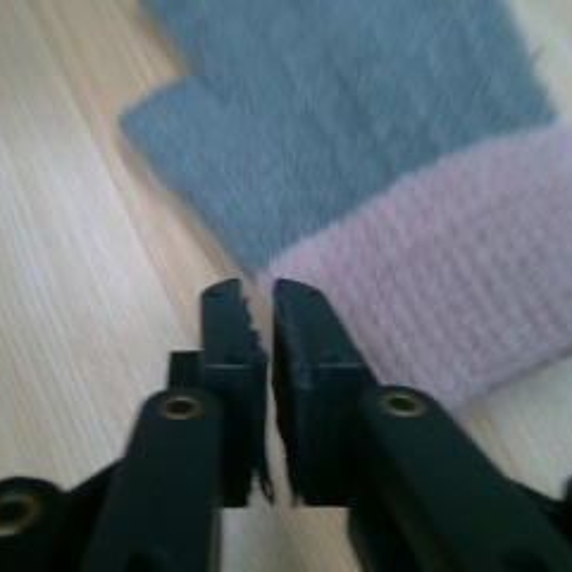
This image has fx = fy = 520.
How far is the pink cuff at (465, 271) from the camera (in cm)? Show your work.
Physical span: about 5.0 cm
Edge pixels: (424, 171), (509, 378)
Span in pixels = sqrt((509 - 424)^2 + (378 - 171)^2) = 224 px
Distance from the camera = focal length * physical span / span in pixels = 520 * 5.0 / 224 = 11.6 cm
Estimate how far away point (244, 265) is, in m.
0.135
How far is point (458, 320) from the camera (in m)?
0.113
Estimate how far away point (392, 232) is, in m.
0.121
